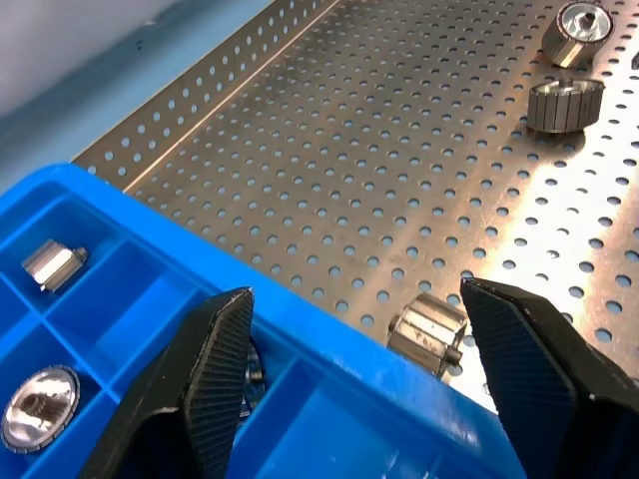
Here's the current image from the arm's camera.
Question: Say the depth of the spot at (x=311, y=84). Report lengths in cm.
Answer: Approximately 34.3 centimetres.

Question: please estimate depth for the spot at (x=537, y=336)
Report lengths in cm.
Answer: That's 7.2 centimetres.

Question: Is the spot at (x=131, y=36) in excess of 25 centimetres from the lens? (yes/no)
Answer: Yes.

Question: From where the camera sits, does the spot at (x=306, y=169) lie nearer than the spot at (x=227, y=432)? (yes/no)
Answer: No.

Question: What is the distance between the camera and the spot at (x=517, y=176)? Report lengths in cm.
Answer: I'd say 24.1 centimetres.

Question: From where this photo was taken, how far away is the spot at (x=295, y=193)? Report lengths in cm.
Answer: The depth is 26.7 centimetres.

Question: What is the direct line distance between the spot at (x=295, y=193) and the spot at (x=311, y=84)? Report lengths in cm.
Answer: Best guess: 13.1 centimetres.

